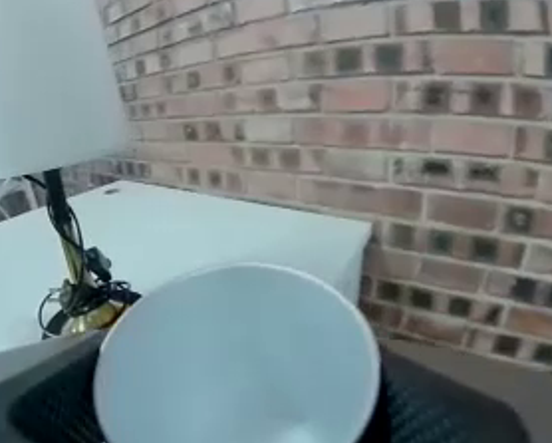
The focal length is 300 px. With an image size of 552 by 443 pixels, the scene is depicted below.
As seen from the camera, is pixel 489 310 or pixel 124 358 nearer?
pixel 124 358

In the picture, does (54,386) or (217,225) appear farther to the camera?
(217,225)

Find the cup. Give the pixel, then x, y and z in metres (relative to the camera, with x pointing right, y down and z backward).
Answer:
(235, 380), at (-0.011, 0.048, -0.086)

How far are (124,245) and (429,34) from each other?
2.042ft

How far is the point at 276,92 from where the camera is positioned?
54.6 cm

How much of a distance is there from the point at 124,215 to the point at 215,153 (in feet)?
0.860

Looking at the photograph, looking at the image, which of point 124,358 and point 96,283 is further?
point 96,283

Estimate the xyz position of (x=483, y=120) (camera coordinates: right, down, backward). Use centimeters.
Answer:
(31.6, -14.3, -39.8)

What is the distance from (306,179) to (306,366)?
1.712 ft

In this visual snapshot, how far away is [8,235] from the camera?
0.531 metres

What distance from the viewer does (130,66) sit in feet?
2.351

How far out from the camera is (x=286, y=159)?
1.950 ft

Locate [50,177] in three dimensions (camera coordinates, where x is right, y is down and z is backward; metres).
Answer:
(-0.196, -0.035, -0.215)

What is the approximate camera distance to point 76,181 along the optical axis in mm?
1165

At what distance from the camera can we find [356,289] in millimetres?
582

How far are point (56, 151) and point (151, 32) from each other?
2.192 feet

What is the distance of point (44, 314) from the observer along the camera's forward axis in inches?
12.54

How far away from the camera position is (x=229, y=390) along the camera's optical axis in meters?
0.084
